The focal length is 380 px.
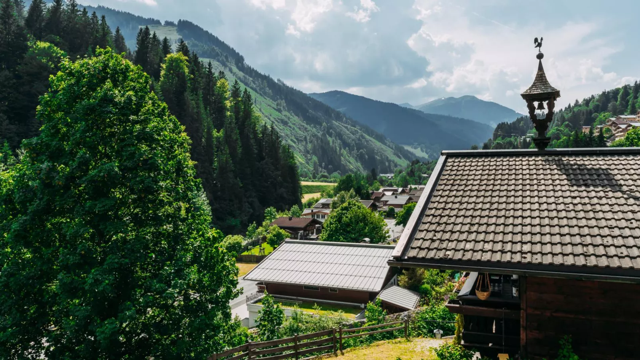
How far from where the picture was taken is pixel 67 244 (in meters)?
12.6

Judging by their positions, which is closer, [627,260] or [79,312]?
[627,260]

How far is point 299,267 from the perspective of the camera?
38.3 metres

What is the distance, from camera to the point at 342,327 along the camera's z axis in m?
24.3

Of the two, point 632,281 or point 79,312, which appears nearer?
point 632,281

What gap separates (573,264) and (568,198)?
2.43 metres

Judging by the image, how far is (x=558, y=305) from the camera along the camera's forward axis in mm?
6691

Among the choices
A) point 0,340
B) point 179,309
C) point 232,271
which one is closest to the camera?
point 0,340

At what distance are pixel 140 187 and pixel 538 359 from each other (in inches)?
485

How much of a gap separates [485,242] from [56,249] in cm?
1290

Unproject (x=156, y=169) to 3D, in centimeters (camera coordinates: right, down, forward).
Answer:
(-587, -37, 1359)

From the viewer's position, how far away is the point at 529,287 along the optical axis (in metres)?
6.82

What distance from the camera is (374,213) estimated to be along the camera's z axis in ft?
218

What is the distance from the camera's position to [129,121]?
13.6 metres

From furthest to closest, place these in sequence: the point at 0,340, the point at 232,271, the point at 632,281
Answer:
the point at 232,271
the point at 0,340
the point at 632,281

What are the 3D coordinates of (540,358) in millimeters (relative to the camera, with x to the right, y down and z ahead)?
(3946, 3187, 6785)

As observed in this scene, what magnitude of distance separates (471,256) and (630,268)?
2286 mm

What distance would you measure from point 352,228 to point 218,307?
4449cm

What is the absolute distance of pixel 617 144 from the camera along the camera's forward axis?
72.5 m

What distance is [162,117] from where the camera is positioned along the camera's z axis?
1518 cm

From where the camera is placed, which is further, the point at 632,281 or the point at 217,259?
the point at 217,259

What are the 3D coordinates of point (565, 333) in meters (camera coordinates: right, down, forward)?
(4.32, 2.70, 6.68)

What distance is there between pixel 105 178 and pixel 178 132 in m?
4.13
